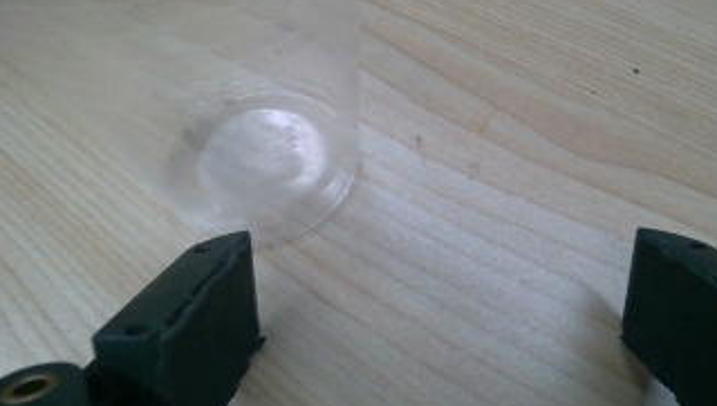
- the cup at pixel (249, 97) depth (from camera) (m): 0.14
- proximity winner point (184, 317) vs point (84, 104): point (184, 317)
- point (630, 191) camera distance (m): 0.11
- point (169, 256) range from camera (m): 0.11
